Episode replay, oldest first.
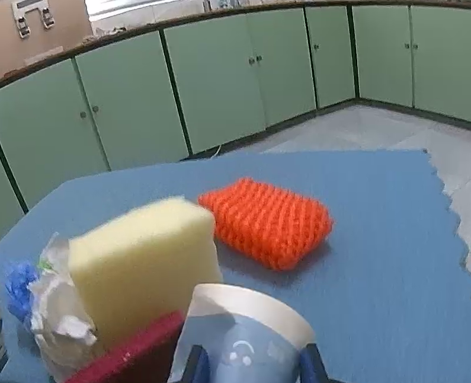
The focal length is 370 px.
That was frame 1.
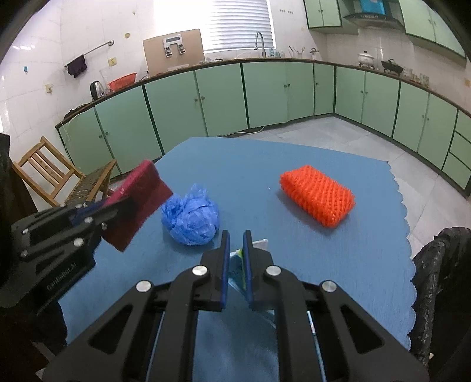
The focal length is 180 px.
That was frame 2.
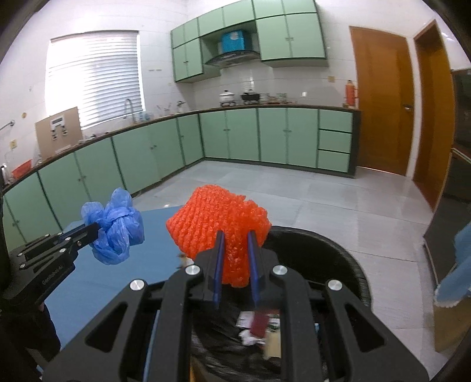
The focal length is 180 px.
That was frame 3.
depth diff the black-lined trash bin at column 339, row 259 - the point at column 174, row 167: -1.91 m.
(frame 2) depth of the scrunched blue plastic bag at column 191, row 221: 0.22 m.
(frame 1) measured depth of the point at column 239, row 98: 1.92 m.
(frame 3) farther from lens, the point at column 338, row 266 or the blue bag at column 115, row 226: The point at column 338, row 266.
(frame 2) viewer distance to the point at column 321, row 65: 1.56 m.
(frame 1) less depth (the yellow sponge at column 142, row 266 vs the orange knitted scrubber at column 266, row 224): The yellow sponge.
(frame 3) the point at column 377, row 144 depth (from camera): 1.75 m.
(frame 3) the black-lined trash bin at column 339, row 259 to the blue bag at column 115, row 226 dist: 0.37 m.
